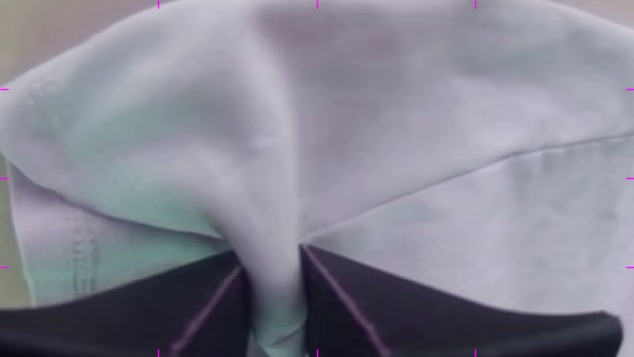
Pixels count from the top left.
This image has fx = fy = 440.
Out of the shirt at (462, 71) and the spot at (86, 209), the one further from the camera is the shirt at (462, 71).
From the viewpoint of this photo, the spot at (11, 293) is 9.4 cm away.
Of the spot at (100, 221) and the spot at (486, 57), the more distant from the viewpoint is the spot at (486, 57).
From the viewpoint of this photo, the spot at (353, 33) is 11.3 cm away.
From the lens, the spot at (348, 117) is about 12.0 cm away.
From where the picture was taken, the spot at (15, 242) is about 9.3 cm away.
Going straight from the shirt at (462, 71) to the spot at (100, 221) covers 11.3 cm.
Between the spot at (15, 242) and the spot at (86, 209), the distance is 2.3 cm.
